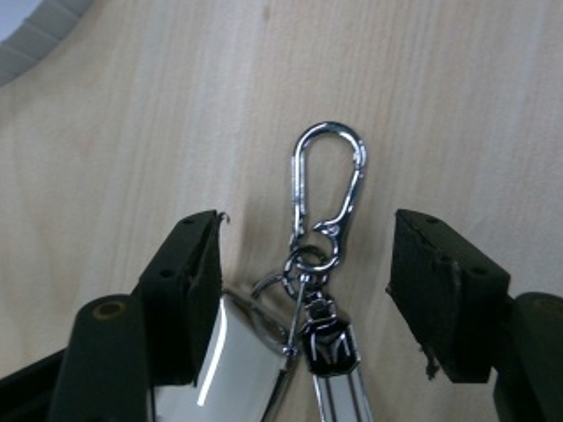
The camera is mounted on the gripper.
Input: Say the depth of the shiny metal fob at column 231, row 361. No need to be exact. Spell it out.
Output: Twelve centimetres
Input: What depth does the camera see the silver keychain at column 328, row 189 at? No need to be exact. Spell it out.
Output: Twelve centimetres
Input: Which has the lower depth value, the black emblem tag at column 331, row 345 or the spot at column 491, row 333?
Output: The spot at column 491, row 333
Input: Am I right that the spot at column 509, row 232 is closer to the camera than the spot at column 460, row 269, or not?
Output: No
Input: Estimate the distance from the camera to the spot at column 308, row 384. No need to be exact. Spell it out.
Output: Thirteen centimetres
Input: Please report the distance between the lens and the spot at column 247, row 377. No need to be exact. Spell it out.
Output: Twelve centimetres
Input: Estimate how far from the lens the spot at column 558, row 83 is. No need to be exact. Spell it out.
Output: Eleven centimetres
